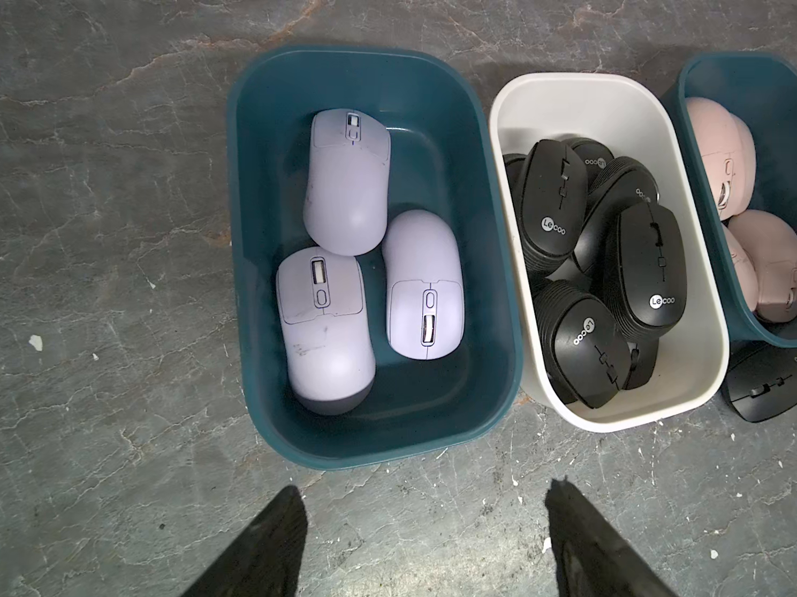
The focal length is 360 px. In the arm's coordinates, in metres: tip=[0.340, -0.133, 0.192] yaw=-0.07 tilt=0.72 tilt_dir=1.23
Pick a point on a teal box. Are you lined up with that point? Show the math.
Teal box: pixel (438, 402)
Spot straight below the gripper: (383, 447)
Gap right in the picture: about 0.047 m
Gap up in the picture: about 0.021 m
Picture right, in the arm's axes = (cos(yaw), sin(yaw)) = (cos(-0.07), sin(-0.07)) = (0.998, -0.070)
Picture up, in the arm's axes = (-sin(yaw), cos(yaw)) = (0.070, 0.998)
Move = gap right * picture right + gap up * picture up = 0.047 * (0.998, -0.070) + 0.021 * (0.070, 0.998) = (0.048, 0.018) m
Target = tip + move = (0.340, -0.133) + (0.048, 0.018) = (0.388, -0.115) m
Length of the move = sqrt(0.048^2 + 0.018^2) = 0.051 m
Lined up (within 0.02 m)? 0.051 >= 0.02, so no
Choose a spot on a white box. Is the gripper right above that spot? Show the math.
White box: pixel (545, 105)
Spot straight below the gripper: (383, 447)
Gap right in the picture: about 0.128 m
Gap up in the picture: about 0.243 m
Picture right, in the arm's axes = (cos(yaw), sin(yaw)) = (cos(-0.07), sin(-0.07)) = (0.998, -0.070)
Picture up, in the arm's axes = (-sin(yaw), cos(yaw)) = (0.070, 0.998)
Move = gap right * picture right + gap up * picture up = 0.128 * (0.998, -0.070) + 0.243 * (0.070, 0.998) = (0.145, 0.234) m
Target = tip + move = (0.340, -0.133) + (0.145, 0.234) = (0.485, 0.101) m
Length of the move = sqrt(0.145^2 + 0.234^2) = 0.275 m
Lined up (within 0.02 m)? 0.275 >= 0.02, so no
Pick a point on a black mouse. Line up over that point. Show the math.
Black mouse: pixel (769, 375)
Spot straight below the gripper: (383, 447)
Gap right in the picture: about 0.350 m
Gap up in the picture: about 0.040 m
Picture right, in the arm's axes = (cos(yaw), sin(yaw)) = (cos(-0.07), sin(-0.07)) = (0.998, -0.070)
Picture up, in the arm's axes = (-sin(yaw), cos(yaw)) = (0.070, 0.998)
Move = gap right * picture right + gap up * picture up = 0.350 * (0.998, -0.070) + 0.040 * (0.070, 0.998) = (0.352, 0.015) m
Target = tip + move = (0.340, -0.133) + (0.352, 0.015) = (0.692, -0.118) m
Length of the move = sqrt(0.352^2 + 0.015^2) = 0.352 m
Lined up before the move (within 0.02 m)? 0.352 >= 0.02, so no
